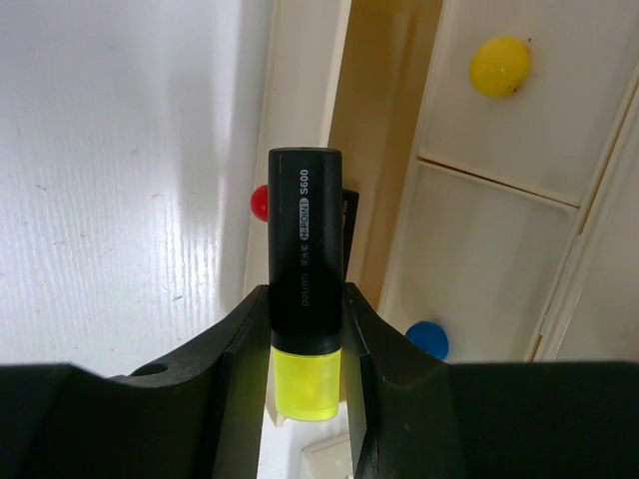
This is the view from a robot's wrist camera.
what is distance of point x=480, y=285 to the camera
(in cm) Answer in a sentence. Looking through the camera, point x=480, y=285 is about 14.8 centimetres away.
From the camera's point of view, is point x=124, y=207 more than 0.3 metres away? No
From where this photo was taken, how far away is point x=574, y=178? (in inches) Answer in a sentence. The range from the camera to point x=574, y=178 is 4.5 inches.
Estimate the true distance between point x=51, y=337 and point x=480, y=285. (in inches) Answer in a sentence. distance from point x=51, y=337 to point x=480, y=285 is roughly 8.7 inches
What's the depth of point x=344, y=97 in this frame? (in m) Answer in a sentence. Point x=344, y=97 is at a depth of 0.234 metres.
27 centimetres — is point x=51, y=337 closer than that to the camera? Yes
